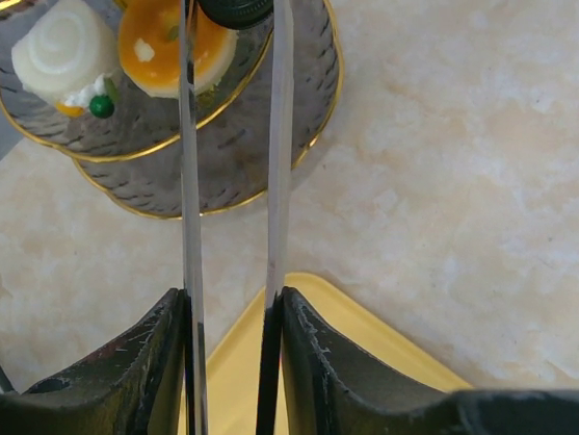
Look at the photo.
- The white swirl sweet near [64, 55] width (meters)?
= 0.058
